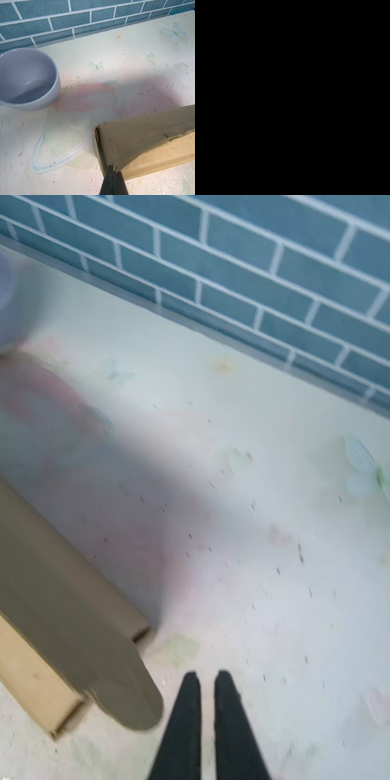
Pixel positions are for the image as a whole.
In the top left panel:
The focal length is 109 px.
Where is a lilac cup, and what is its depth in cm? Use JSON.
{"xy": [23, 79], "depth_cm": 25.9}
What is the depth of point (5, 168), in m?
0.22
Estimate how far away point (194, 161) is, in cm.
28.5
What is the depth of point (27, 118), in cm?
25.4
